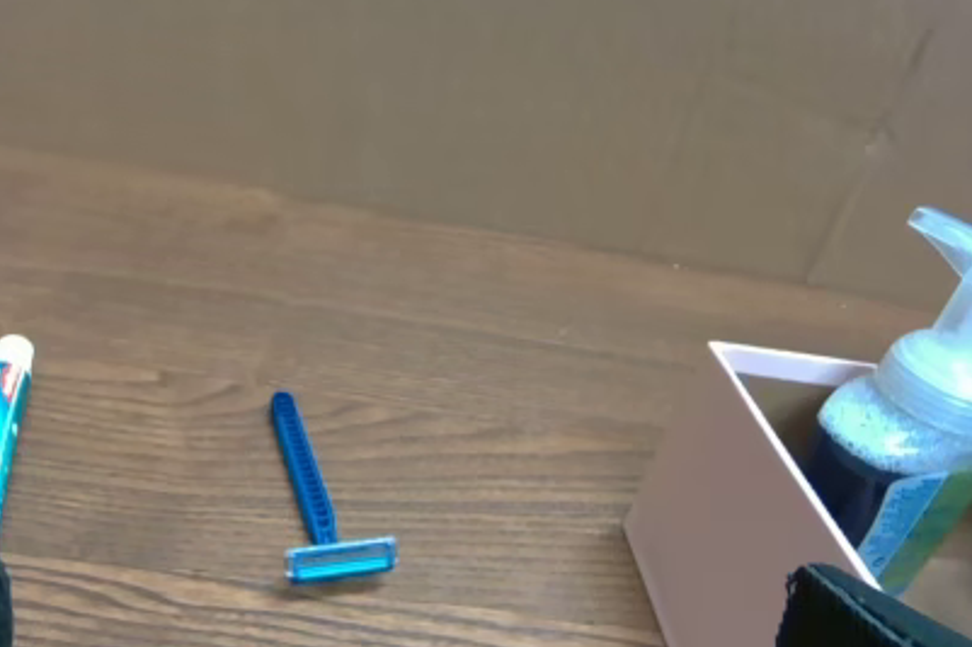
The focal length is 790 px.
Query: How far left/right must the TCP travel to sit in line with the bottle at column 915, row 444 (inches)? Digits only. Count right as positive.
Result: 7.2
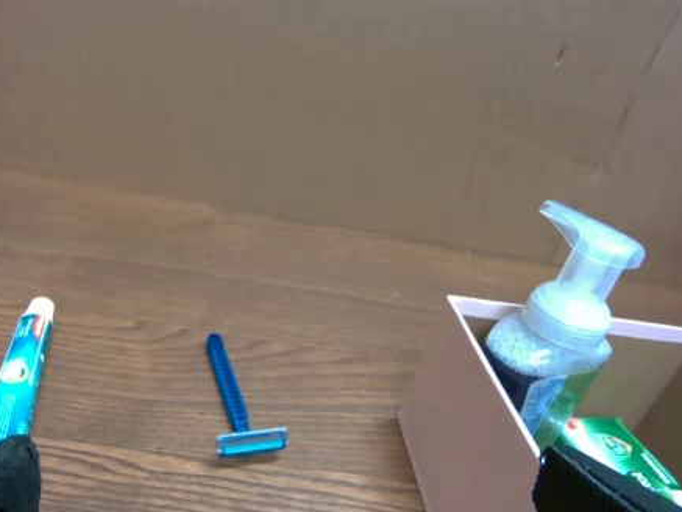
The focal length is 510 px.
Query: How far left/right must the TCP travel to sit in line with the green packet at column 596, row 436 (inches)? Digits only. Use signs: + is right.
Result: 7.9
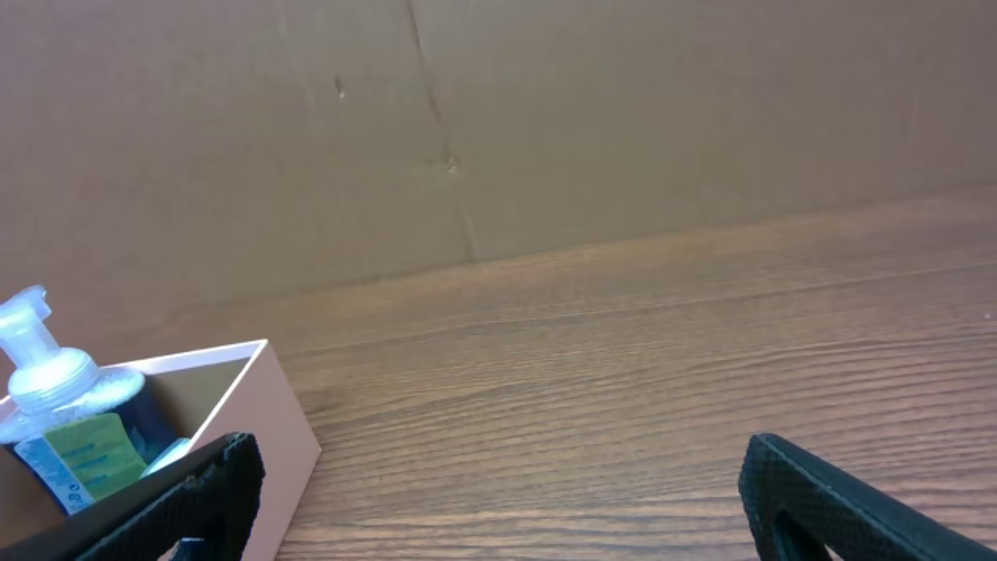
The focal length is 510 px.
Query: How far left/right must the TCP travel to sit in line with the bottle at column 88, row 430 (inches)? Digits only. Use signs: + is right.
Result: -10.2
